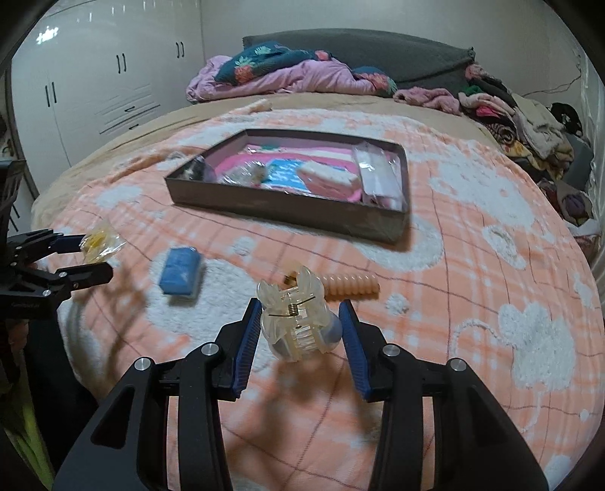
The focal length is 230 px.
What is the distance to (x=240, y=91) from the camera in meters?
1.28

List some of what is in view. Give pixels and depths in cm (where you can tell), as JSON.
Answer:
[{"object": "pink quilt", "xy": [284, 76], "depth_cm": 120.2}, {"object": "orange plaid blanket", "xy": [473, 283], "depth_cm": 16.8}, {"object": "peach spiral hair tie", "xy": [350, 287]}]

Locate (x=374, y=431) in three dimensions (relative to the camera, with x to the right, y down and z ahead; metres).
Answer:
(0.045, 0.111, 0.103)

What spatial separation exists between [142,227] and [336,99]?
1.09 metres

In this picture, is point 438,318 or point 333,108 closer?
point 438,318

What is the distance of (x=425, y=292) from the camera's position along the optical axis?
170 millimetres

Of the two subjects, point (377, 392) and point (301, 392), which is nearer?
point (377, 392)

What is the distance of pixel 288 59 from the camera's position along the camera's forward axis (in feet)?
3.87

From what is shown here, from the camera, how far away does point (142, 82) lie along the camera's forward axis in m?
1.47

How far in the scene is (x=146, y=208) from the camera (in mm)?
282

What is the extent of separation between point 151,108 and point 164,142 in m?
2.02

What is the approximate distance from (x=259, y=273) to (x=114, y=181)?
474 millimetres

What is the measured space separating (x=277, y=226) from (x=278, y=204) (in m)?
0.02

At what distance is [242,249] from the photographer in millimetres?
216

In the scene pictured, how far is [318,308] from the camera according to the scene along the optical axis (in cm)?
10.8

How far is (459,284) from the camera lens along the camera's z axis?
0.17 meters

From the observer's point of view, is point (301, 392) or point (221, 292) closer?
point (301, 392)

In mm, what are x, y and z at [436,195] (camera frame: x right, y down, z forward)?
(193, -75, 282)
